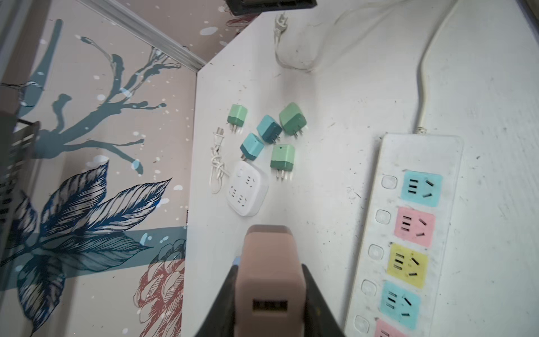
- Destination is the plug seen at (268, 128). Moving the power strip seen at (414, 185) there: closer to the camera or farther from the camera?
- Farther
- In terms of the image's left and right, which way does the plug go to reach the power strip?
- Right
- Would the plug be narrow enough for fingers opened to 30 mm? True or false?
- False
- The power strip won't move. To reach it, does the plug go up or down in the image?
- Down
